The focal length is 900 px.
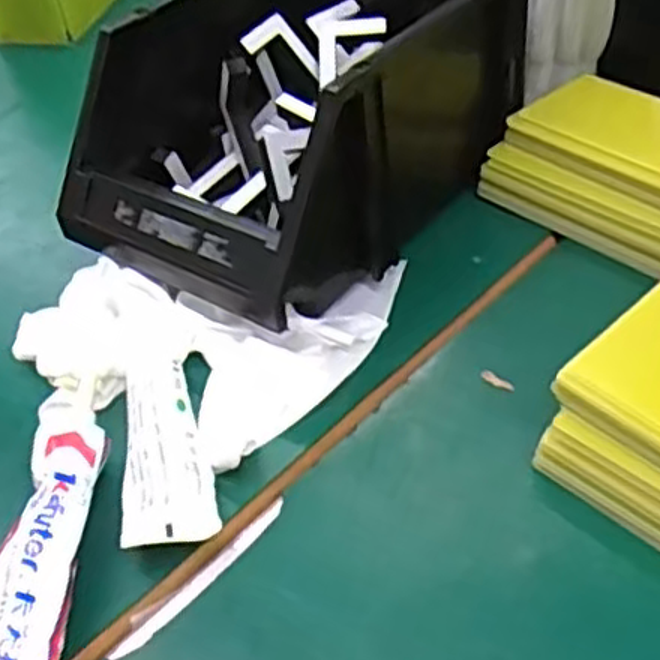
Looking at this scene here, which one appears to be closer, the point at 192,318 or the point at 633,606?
the point at 633,606

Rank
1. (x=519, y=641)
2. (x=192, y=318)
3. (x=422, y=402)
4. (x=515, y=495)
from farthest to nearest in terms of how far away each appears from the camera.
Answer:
(x=192, y=318) > (x=422, y=402) > (x=515, y=495) > (x=519, y=641)

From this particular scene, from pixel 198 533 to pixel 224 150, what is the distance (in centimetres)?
24.4

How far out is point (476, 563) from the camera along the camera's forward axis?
0.357 meters

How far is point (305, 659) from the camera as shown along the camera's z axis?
0.328 metres

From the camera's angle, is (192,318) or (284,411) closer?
(284,411)

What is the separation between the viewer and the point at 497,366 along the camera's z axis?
0.426 metres

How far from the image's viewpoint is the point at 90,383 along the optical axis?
1.379 ft

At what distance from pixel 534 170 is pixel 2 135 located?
37.8cm

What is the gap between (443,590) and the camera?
0.349 m

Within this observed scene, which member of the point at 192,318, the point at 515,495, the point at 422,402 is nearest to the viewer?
the point at 515,495

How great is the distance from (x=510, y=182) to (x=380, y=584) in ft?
0.851

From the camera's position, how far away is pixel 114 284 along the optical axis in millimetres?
466

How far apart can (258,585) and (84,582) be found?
0.066 meters

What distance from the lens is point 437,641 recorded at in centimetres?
33.3

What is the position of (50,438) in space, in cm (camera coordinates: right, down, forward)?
(-11.6, 4.5, 37.7)

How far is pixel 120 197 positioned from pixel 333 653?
10.03 inches

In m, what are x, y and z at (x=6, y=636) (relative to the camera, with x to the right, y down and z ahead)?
(-0.115, 0.109, 0.323)

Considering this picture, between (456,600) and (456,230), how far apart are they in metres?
0.233

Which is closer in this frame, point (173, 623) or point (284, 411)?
point (173, 623)

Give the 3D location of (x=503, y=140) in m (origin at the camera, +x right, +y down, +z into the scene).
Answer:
(0.099, -0.108, 0.514)

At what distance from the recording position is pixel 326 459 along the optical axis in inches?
15.66

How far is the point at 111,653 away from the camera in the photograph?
33.9cm
